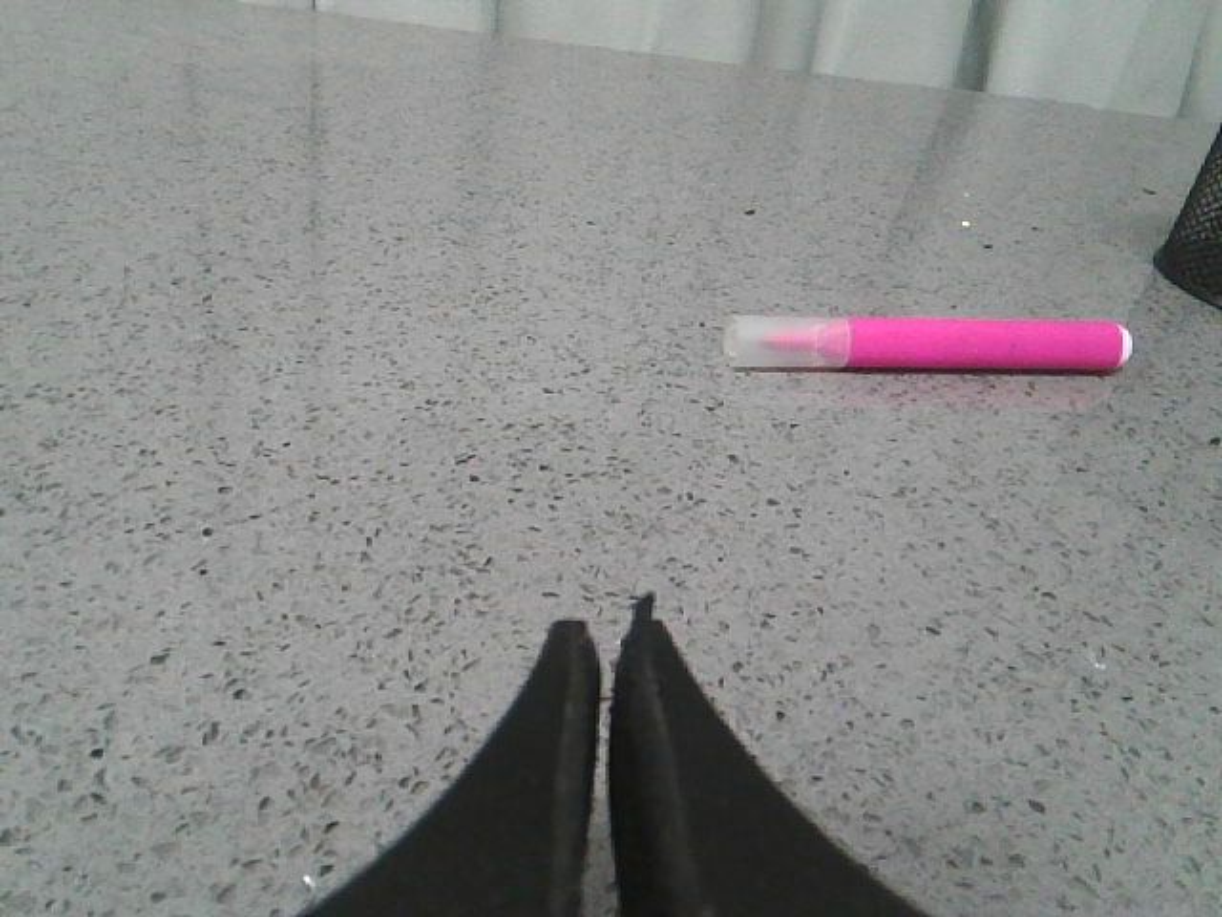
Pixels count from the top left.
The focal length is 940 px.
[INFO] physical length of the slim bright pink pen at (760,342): 13.3 centimeters.
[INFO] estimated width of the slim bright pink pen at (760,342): 1.5 centimeters.
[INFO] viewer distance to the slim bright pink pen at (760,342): 27.9 centimeters.
